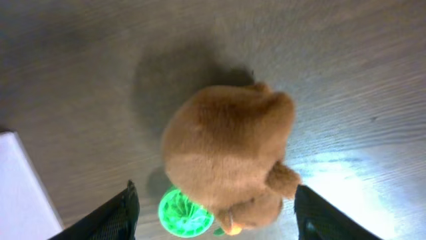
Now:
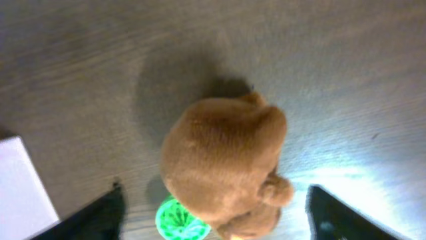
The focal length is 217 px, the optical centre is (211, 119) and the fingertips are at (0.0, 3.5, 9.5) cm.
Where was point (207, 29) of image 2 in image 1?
[205, 15]
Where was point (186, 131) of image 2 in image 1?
[192, 115]
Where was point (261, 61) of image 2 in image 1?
[260, 46]
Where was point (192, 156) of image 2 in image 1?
[197, 140]
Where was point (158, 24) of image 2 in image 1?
[156, 12]
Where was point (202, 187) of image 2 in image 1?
[207, 172]
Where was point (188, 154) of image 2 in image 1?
[193, 138]
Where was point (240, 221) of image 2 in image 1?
[243, 207]
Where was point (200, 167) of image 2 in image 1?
[205, 152]
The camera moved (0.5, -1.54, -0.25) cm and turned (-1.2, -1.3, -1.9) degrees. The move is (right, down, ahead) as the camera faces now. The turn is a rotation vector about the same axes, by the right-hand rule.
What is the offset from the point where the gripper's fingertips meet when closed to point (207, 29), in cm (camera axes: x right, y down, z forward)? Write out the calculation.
Same point in image 1: (205, 15)
Lens distortion: small
Without the rotation = (205, 15) rotated by (1.2, 1.3, 1.9) degrees = (213, 9)
Parallax in y = 9 - 29 = -20 px
Pixels from centre = 9 - 119 = -110 px
Depth = (focal length * move down - pixels from centre * move ahead) / parallax = (217 * (-1.54) - (-110) * (-0.25)) / (-20) = (-334.18 - 27.5) / (-20) = -361.68 / (-20) = 18.1 cm
Right of the camera = (x - centre x) * depth / focal length = (207 - 211) * 18.1 / 217 = -0.3 cm
Down from the camera = (y - centre y) * depth / focal length = (29 - 119) * 18.1 / 217 = -7.5 cm
From the fingertips = (right, down, depth) - fingertips = (-0.3, -7.5, 18.1) - (0.0, 3.5, 9.5) = (-0.3, -11.0, 8.6) cm
Between the fingers? no
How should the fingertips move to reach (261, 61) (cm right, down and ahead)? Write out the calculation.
Same point in image 1: (260, 46)
Lens distortion: small
Without the rotation = (260, 46) rotated by (1.2, 1.3, 1.9) degrees = (268, 42)
Parallax in y = 42 - 61 = -19 px
Pixels from centre = 42 - 119 = -77 px
Depth = (focal length * move down - pixels from centre * move ahead) / parallax = (217 * (-1.54) - (-77) * (-0.25)) / (-19) = (-334.18 - 19.25) / (-19) = -353.43 / (-19) = 18.6 cm
Right of the camera = (x - centre x) * depth / focal length = (261 - 211) * 18.6 / 217 = 4.3 cm
Down from the camera = (y - centre y) * depth / focal length = (61 - 119) * 18.6 / 217 = -5.0 cm
From the fingertips = (right, down, depth) - fingertips = (4.3, -5.0, 18.6) - (0.0, 3.5, 9.5) = (4.3, -8.5, 9.1) cm
Between the fingers? no
